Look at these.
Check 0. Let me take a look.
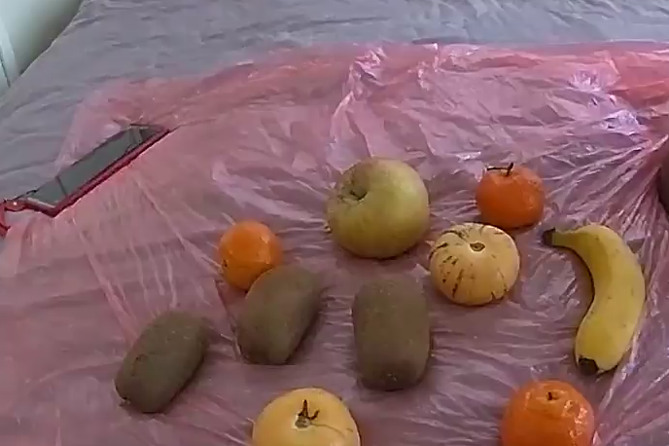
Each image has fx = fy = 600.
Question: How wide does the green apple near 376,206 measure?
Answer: Around 2.7 inches.

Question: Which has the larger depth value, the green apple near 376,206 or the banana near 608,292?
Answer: The green apple.

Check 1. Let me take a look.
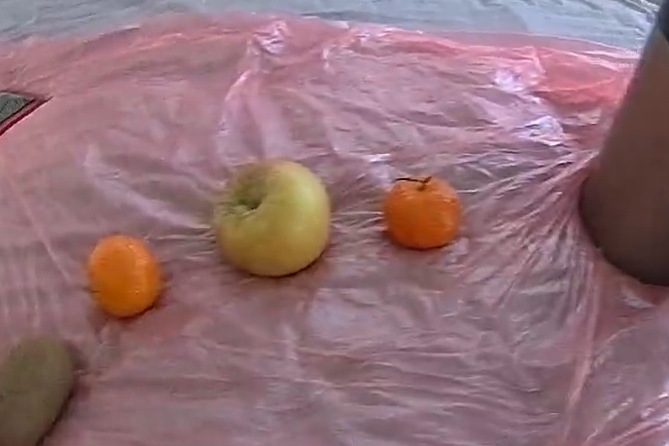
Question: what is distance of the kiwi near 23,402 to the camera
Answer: Around 10.0 inches.

